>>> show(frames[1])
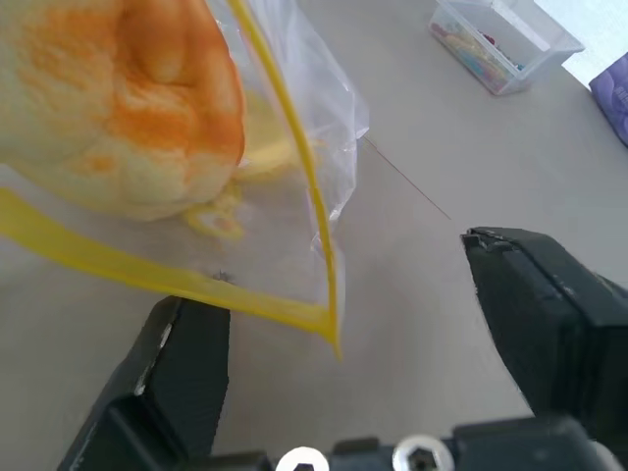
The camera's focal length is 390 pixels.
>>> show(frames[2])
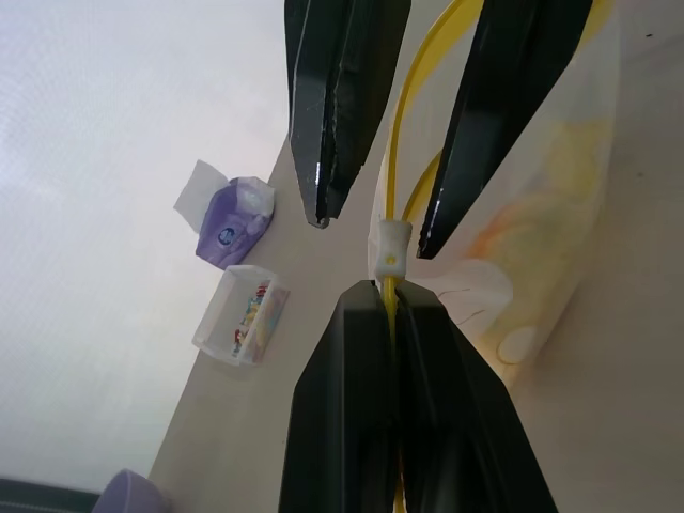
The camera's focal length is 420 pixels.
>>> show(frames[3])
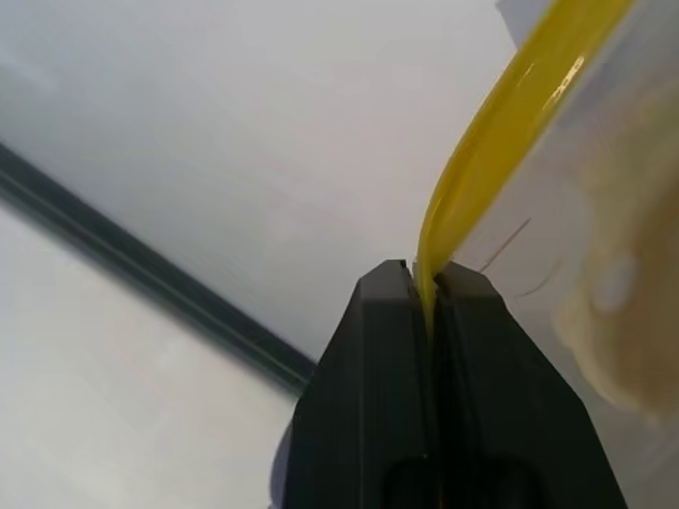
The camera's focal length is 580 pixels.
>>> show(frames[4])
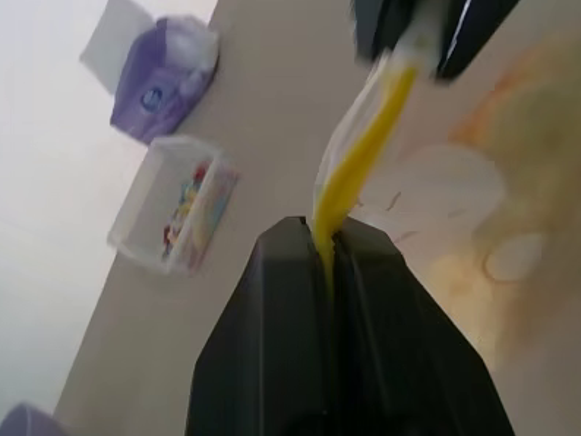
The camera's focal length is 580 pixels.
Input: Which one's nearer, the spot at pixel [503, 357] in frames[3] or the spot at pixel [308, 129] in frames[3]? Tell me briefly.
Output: The spot at pixel [503, 357] in frames[3] is closer.
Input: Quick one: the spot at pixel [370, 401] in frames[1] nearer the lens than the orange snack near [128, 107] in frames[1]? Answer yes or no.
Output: no
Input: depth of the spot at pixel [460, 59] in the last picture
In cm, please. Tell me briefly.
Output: The depth is 8.6 centimetres.
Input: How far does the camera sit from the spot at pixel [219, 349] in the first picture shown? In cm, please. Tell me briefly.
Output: It's 8.3 centimetres away.
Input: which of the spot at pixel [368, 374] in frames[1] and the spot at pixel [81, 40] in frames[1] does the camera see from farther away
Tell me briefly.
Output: The spot at pixel [368, 374] in frames[1] is the more distant one.
